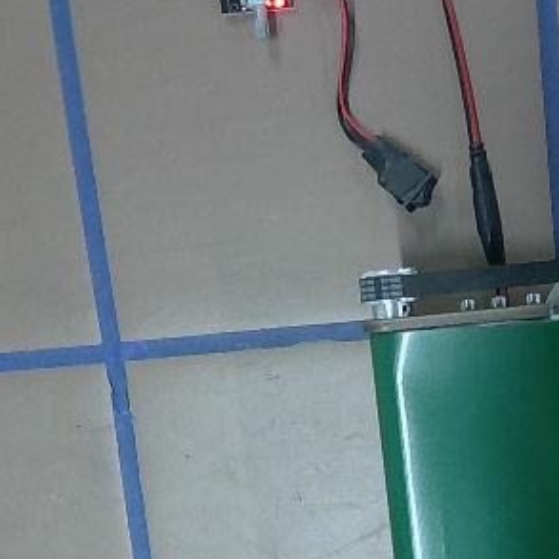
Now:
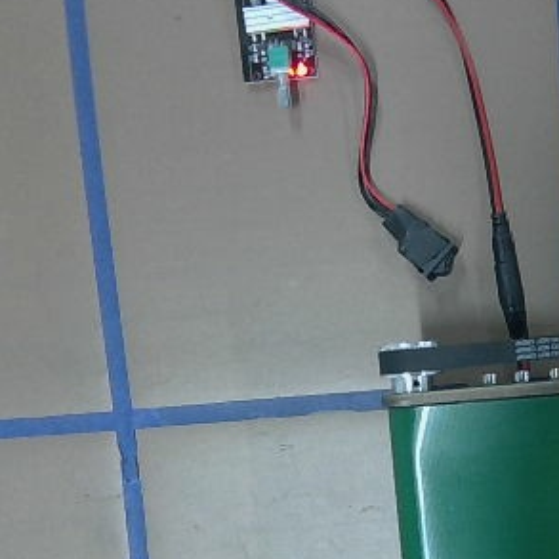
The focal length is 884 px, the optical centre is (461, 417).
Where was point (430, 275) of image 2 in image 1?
[409, 206]
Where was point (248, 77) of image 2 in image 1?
[226, 8]
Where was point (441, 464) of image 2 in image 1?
[424, 388]
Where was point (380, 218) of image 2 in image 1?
[360, 150]
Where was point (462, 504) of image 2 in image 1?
[443, 426]
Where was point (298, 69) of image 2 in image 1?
[275, 0]
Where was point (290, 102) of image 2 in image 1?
[268, 33]
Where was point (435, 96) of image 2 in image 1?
[413, 26]
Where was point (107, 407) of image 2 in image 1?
[96, 340]
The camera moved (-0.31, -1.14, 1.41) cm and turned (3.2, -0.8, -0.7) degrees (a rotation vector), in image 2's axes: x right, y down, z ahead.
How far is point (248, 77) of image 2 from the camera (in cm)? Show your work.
Match in image 1: (226, 8)
Lens distortion: small
Without the rotation = (226, 8) rotated by (-3.2, 0.8, 0.7) degrees = (249, 65)
Parallax in y = 65 - 77 = -12 px
Pixels from centre = 65 - 417 = -352 px
Depth = (focal length * move down - pixels from centre * move ahead) / parallax = (884 * (-1.14) - (-352) * 1.41) / (-12) = (-1007.76 - (-496.32)) / (-12) = -511.44 / (-12) = 42.6 cm
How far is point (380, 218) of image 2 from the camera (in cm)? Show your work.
Match in image 1: (360, 150)
Lens distortion: small
Without the rotation = (360, 150) rotated by (-3.2, 0.8, 0.7) degrees = (377, 202)
Parallax in y = 202 - 218 = -16 px
Pixels from centre = 202 - 417 = -215 px
Depth = (focal length * move down - pixels from centre * move ahead) / parallax = (884 * (-1.14) - (-215) * 1.41) / (-16) = (-1007.76 - (-303.15)) / (-16) = -704.61 / (-16) = 44.0 cm
